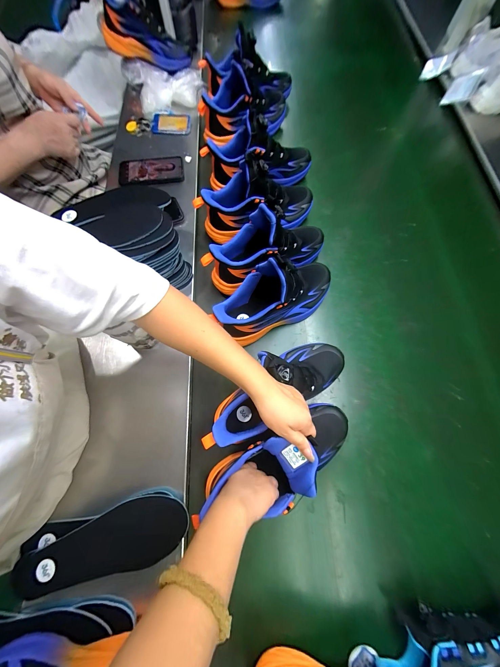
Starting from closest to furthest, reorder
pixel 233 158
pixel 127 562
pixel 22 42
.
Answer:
pixel 127 562 → pixel 233 158 → pixel 22 42

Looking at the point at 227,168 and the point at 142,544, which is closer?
the point at 142,544

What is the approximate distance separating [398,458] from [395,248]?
47.6cm

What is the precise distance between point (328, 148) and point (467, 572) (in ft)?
3.629

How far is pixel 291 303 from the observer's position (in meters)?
0.429

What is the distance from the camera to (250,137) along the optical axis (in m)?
0.500

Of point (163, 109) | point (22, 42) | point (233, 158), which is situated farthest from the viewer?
point (22, 42)

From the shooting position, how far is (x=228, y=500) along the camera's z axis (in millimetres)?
269

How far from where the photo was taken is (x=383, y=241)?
57.1 cm

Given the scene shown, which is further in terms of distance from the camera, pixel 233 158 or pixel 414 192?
pixel 414 192

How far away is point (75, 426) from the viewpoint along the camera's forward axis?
34.3 centimetres

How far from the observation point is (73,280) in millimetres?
197

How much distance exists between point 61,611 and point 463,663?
21.64 inches

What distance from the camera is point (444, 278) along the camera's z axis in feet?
1.782

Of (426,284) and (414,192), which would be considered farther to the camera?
(414,192)

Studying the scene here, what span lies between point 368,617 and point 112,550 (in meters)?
0.419

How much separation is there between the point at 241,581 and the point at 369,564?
21.4cm

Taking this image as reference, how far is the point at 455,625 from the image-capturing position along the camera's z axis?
316mm

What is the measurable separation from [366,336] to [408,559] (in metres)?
0.389

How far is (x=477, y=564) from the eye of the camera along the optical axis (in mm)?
367

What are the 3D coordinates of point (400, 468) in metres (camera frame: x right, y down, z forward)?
(0.281, 0.252, 0.420)

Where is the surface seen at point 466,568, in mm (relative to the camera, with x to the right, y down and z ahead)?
(351, 382, 367)

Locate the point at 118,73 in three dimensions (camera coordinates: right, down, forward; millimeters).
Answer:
(-488, -963, 835)
